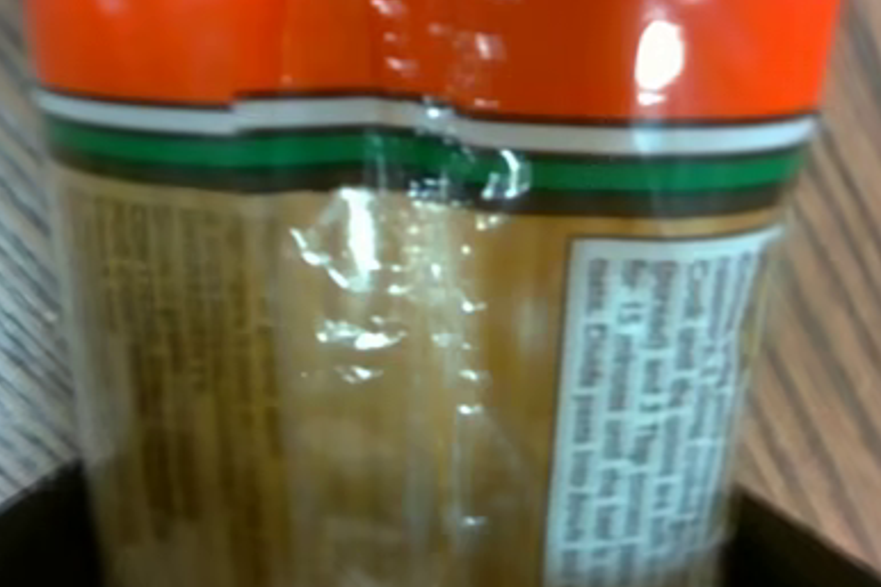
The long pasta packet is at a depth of 2.1 in.
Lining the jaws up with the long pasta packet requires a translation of 0.1 in to the right and 2.4 in up.
